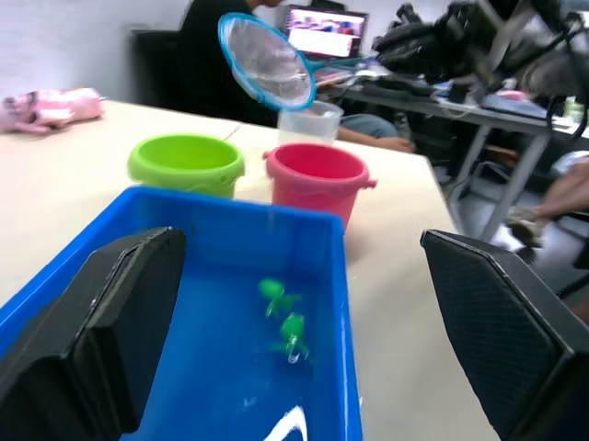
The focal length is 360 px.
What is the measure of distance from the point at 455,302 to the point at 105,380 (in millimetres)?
74

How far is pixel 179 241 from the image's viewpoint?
0.096 metres

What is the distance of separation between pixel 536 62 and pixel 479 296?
1.253 feet

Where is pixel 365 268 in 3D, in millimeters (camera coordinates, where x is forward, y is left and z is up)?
(403, -85, -54)

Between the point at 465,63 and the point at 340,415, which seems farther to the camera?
the point at 465,63

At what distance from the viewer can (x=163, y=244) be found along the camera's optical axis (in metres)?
0.082

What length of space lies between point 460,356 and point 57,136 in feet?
2.377

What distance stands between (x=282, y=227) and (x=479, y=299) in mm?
253

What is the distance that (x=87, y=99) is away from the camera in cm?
68.3

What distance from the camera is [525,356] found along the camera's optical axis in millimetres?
62

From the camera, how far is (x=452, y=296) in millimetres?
85

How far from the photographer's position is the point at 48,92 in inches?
25.07

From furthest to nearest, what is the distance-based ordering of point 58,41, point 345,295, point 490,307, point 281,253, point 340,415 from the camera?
point 58,41 → point 281,253 → point 345,295 → point 340,415 → point 490,307

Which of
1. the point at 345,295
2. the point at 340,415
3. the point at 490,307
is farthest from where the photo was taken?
the point at 345,295

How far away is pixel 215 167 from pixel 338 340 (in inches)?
10.77

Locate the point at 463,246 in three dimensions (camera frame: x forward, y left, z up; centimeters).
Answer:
(8.1, -3.9, -0.6)

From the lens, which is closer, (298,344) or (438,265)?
(438,265)

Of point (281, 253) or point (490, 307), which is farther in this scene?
point (281, 253)

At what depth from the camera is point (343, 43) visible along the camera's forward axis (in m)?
1.446

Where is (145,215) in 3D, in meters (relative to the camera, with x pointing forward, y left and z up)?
(0.334, 0.134, 0.004)

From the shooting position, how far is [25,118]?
2.006 feet

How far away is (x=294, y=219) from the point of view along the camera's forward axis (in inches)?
12.52

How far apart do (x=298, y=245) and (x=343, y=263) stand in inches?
2.84
